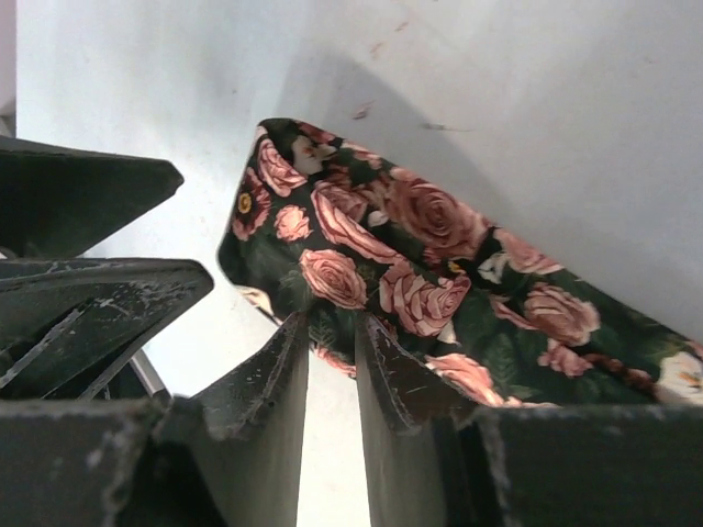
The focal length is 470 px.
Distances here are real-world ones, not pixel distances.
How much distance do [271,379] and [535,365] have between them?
0.077 m

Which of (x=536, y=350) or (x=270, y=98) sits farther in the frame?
(x=270, y=98)

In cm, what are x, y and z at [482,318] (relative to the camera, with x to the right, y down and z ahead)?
(3.8, 1.6, 13.8)

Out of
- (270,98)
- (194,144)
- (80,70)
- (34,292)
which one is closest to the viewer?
(34,292)

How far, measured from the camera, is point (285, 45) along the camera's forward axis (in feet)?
0.607

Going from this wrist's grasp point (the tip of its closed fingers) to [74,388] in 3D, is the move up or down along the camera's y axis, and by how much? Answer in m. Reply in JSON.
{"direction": "down", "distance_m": 0.022}

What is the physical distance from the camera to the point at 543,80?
0.417 ft

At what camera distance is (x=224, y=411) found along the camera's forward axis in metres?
0.073

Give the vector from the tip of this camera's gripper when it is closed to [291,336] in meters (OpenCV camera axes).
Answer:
(-0.009, 0.001, -0.027)

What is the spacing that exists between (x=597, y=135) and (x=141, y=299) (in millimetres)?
136

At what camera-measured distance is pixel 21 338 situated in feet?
0.427

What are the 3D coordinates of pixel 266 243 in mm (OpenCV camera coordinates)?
(-28, -7, 156)

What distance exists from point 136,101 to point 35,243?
0.382ft

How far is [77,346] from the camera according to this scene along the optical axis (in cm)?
14.0

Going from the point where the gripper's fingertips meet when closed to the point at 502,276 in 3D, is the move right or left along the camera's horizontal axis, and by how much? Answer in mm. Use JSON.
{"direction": "right", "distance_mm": 50}

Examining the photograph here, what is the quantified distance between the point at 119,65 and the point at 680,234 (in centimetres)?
29.3

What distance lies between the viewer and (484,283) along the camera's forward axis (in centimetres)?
14.0

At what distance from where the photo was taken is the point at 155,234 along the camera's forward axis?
0.289 m

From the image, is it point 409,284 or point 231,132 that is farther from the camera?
point 231,132

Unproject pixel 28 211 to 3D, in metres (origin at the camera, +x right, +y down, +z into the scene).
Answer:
(-0.131, -0.021, 0.184)

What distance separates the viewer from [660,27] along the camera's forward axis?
10.9 centimetres

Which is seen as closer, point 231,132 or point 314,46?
point 314,46

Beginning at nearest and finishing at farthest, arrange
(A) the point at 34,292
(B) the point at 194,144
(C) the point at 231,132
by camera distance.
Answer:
(A) the point at 34,292, (C) the point at 231,132, (B) the point at 194,144

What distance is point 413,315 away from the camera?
0.143 meters

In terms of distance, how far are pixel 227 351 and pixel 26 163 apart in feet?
0.446

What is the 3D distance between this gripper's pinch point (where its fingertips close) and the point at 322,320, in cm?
0.3

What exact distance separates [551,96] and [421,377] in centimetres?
8.5
